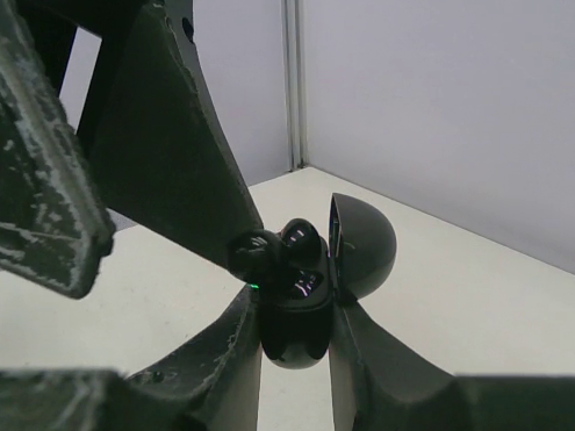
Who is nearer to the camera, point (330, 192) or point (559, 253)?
point (559, 253)
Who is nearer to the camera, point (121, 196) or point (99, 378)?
point (99, 378)
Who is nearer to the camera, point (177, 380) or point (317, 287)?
point (177, 380)
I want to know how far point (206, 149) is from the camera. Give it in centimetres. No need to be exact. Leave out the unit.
13
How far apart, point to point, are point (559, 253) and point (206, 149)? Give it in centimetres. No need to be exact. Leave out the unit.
61
